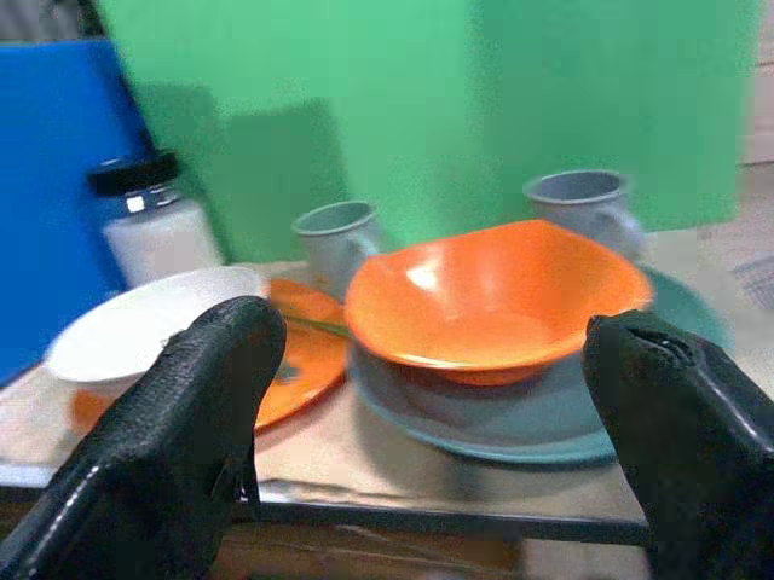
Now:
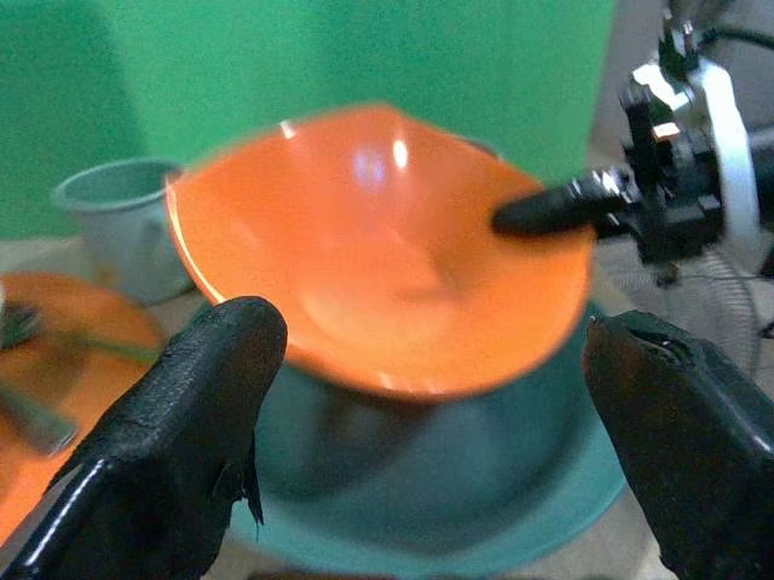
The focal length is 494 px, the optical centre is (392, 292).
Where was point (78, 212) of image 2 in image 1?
[305, 235]
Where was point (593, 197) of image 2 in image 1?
moved
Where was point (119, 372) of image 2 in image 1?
[324, 342]
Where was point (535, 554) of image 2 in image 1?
[591, 453]
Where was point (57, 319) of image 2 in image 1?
[288, 310]
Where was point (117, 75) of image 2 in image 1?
[335, 145]
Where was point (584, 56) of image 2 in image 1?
[726, 84]
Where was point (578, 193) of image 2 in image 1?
moved
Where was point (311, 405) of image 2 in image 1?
hidden
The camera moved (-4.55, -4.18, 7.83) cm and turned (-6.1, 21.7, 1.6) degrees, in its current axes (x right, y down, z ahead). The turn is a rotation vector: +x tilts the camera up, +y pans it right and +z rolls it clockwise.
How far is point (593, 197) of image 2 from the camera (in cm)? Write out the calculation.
Match in image 1: it moved, so can't triangulate
Depth ≈ 22.1 cm
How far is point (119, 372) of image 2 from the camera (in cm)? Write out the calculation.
Match in image 1: (324, 342)
Lens distortion: small
Corrected for the turn = (324, 342) rotated by (6.1, -21.7, -1.6) degrees = (114, 297)
Disparity in y = 297 − 372 = -75 px
Pixels from centre = 297 − 292 = 5 px
Depth = (focal length × move down − pixels from centre × move ahead) ÷ disparity = (494 × (-4.18) − 5 × 7.83) ÷ (-75) = (-2064.92 − 39.15) ÷ (-75) = -2104.07 ÷ (-75) = 28.1 cm
